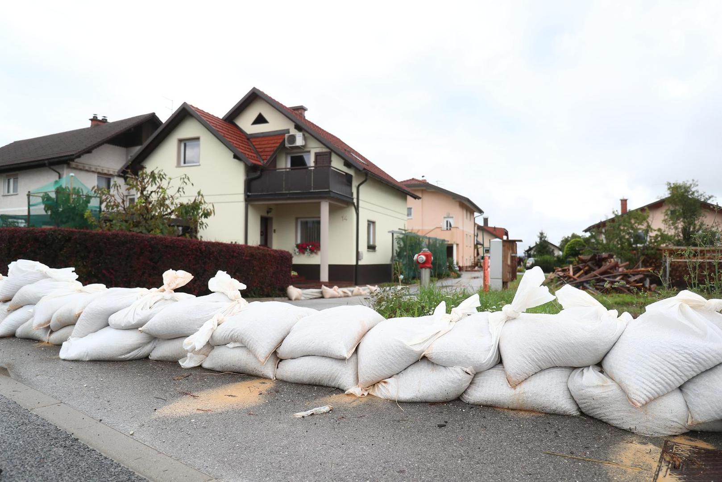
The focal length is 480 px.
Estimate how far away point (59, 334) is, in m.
4.83
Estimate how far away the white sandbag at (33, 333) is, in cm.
518.4
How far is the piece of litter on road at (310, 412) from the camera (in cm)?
290.2
